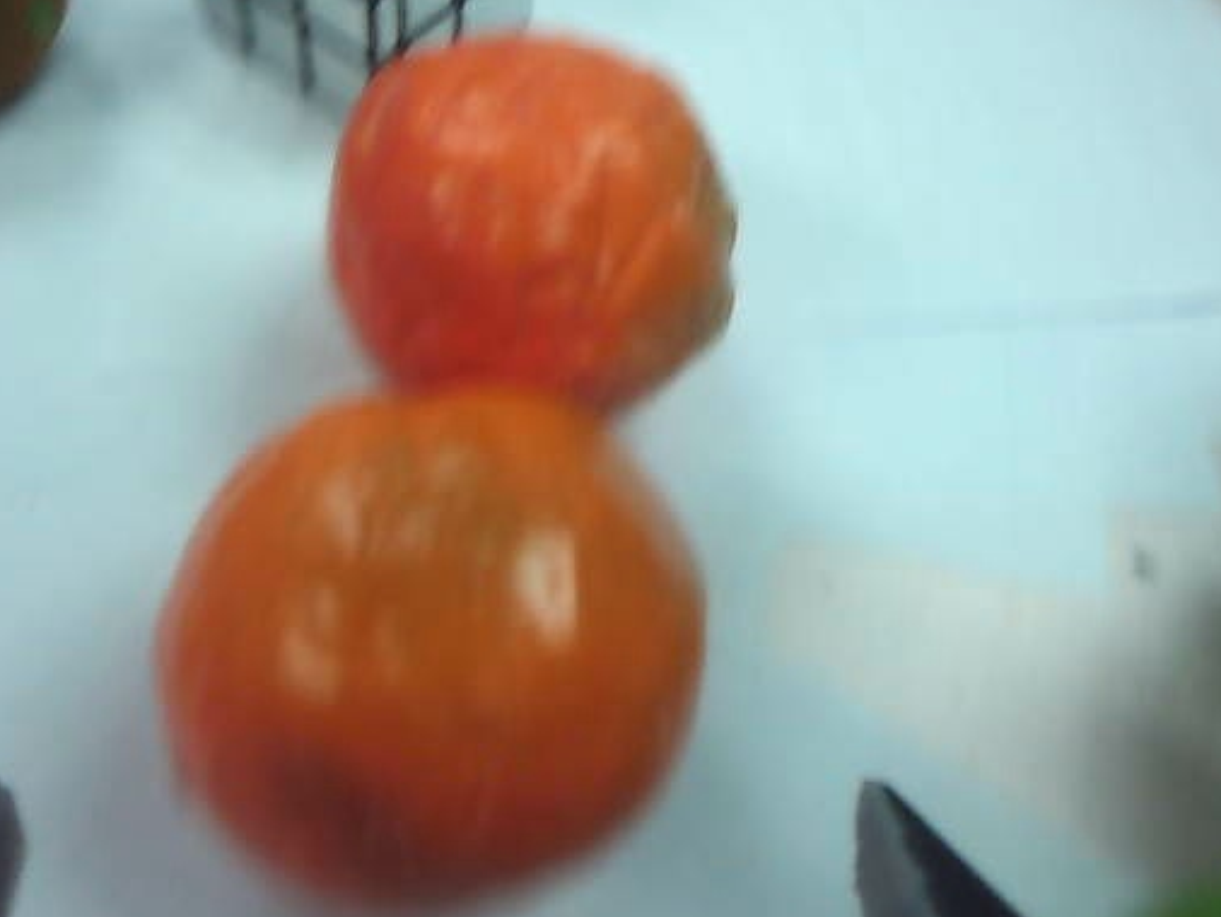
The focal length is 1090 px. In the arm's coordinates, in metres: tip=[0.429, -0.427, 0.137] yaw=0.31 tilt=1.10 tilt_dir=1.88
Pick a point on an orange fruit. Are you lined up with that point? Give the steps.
Orange fruit: pixel (433, 628)
Where the gripper would land if lowered straight down: (449, 871)
Offset right in the image ≈ -0.002 m
Offset up in the image ≈ 0.024 m
Image right, in the arm's axes = (cos(yaw), sin(yaw)) = (cos(0.31), sin(0.31)) = (0.952, 0.305)
Image up, in the arm's axes = (-sin(yaw), cos(yaw)) = (-0.305, 0.952)
Move = offset right × image right + offset up × image up = -0.002 × (0.952, 0.305) + 0.024 × (-0.305, 0.952) = (-0.009, 0.022) m
New position = tip + move = (0.429, -0.427) + (-0.009, 0.022) = (0.420, -0.405) m
Length of the move = √((-0.009)² + 0.022²) = 0.024 m
Lined up (within 0.02 m)? 0.024 ≥ 0.02, so no
